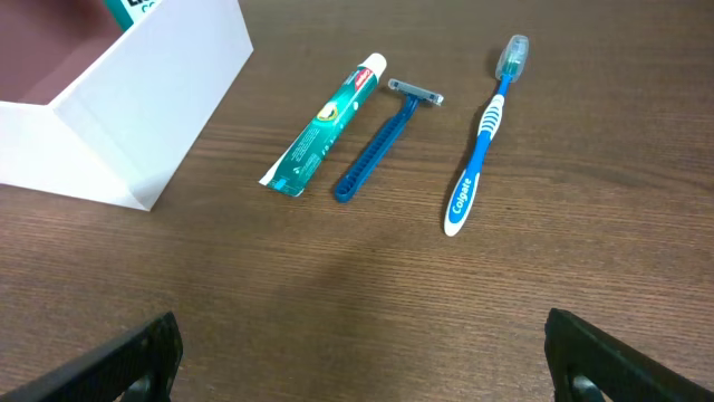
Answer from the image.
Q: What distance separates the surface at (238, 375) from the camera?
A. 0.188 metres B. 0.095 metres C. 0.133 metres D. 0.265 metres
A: A
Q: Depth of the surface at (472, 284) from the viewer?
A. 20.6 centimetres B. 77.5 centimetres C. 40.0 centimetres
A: A
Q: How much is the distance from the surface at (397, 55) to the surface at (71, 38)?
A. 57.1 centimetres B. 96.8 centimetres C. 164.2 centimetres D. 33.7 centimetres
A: D
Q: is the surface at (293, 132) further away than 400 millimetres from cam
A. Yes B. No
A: B
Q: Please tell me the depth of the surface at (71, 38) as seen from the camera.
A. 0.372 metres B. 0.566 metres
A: A
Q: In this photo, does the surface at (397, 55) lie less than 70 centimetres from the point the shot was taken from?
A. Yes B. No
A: A
